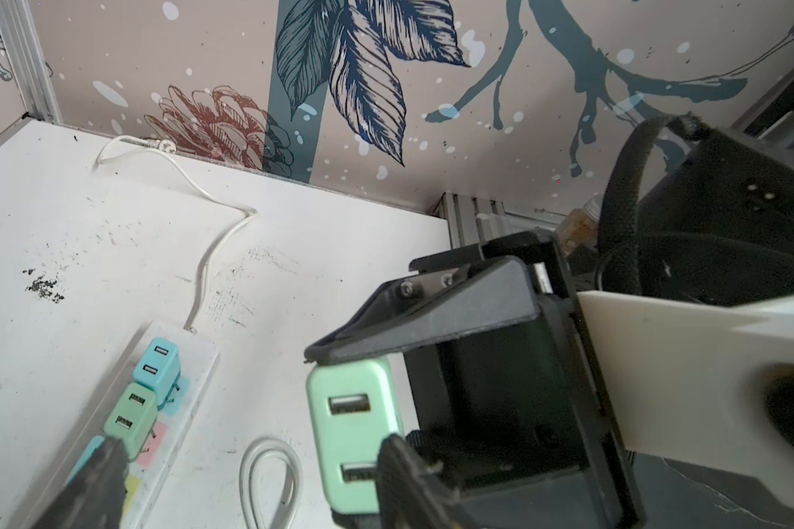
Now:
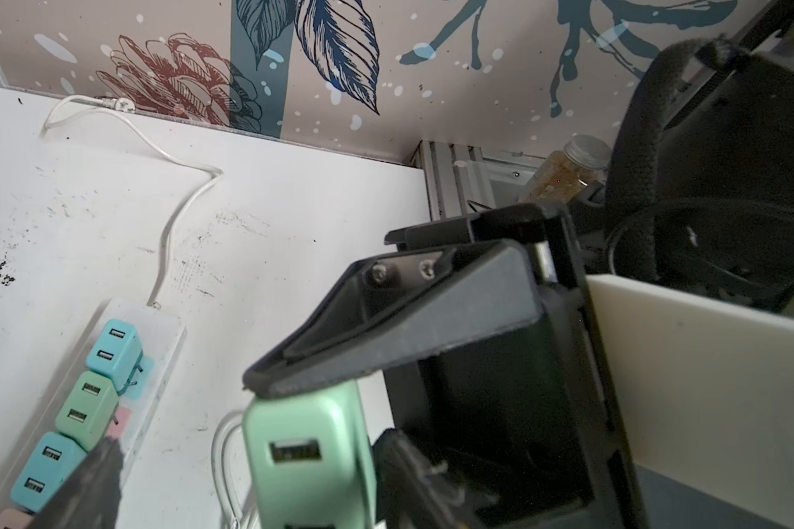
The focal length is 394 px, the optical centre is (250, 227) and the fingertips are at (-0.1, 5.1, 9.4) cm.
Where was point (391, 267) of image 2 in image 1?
[416, 284]
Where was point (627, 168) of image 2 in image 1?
[614, 211]
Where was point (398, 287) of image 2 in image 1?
[422, 297]
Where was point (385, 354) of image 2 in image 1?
[418, 334]
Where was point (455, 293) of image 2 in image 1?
[470, 292]
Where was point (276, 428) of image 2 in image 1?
[333, 386]
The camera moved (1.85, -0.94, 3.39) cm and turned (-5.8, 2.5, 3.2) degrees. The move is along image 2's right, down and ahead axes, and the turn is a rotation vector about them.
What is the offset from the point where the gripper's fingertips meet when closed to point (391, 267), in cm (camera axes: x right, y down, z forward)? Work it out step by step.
In image 1: (416, 284)
Lens distortion: small, but non-square pixels can throw off triangulation
Depth ≈ 14.0 cm
Right of the camera = (x - centre x) × depth / focal length = (391 - 250) × 14.0 / 394 = 5.0 cm
Down from the camera = (y - centre y) × depth / focal length = (267 - 227) × 14.0 / 394 = 1.4 cm
From the fingertips = (right, down, depth) - fingertips = (5.0, 1.4, 14.0) - (-0.1, 5.1, 9.4) = (5.1, -3.7, 4.6) cm
If I closed now, would that point be between the fingertips? no
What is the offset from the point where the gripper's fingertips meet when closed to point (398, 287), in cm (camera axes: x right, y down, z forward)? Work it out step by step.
In image 1: (422, 297)
Lens distortion: small, but non-square pixels can throw off triangulation
Depth ≈ 13.4 cm
Right of the camera = (x - centre x) × depth / focal length = (398 - 250) × 13.4 / 394 = 5.0 cm
Down from the camera = (y - centre y) × depth / focal length = (287 - 227) × 13.4 / 394 = 2.0 cm
From the fingertips = (right, down, depth) - fingertips = (5.0, 2.0, 13.4) - (-0.1, 5.1, 9.4) = (5.1, -3.1, 4.0) cm
If I closed now, would that point be between the fingertips? no
